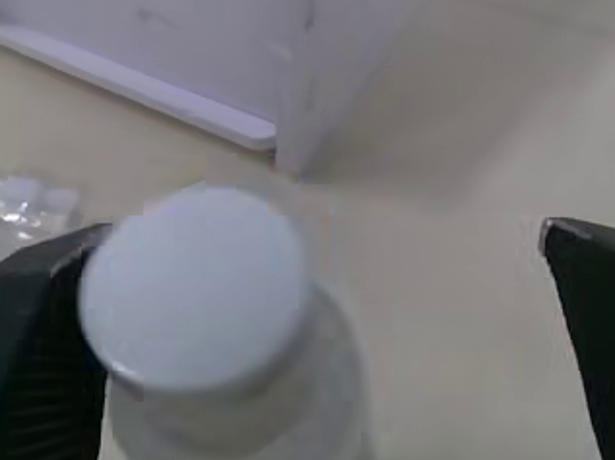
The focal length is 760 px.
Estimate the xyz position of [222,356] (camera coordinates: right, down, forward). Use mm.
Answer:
(-8, 12, 73)

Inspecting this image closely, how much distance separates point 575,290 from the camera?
0.10 meters

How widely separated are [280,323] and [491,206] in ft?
0.50

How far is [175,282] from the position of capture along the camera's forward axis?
76mm

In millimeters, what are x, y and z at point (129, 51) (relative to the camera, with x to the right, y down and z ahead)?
(-53, -53, 220)

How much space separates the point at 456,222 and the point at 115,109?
0.362 ft

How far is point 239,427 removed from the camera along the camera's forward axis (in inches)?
3.19

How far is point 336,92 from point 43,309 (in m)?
0.16

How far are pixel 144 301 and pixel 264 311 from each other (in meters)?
0.01

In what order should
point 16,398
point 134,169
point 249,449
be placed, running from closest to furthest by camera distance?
1. point 16,398
2. point 249,449
3. point 134,169

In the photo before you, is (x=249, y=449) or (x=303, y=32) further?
(x=303, y=32)

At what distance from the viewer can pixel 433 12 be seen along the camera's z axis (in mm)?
262

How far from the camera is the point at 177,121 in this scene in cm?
23.6

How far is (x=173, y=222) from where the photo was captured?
78 millimetres

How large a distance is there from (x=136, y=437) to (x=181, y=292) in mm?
21

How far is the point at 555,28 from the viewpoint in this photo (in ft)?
0.85

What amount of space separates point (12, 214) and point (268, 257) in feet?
0.52

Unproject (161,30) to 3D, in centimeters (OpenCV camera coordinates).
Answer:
(-4.0, -5.5, 20.5)

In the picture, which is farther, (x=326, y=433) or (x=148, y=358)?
(x=326, y=433)

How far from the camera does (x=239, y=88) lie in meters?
0.21

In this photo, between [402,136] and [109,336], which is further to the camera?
[402,136]

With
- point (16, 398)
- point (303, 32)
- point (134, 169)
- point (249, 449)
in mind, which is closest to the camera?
point (16, 398)

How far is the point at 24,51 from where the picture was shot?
0.24 meters
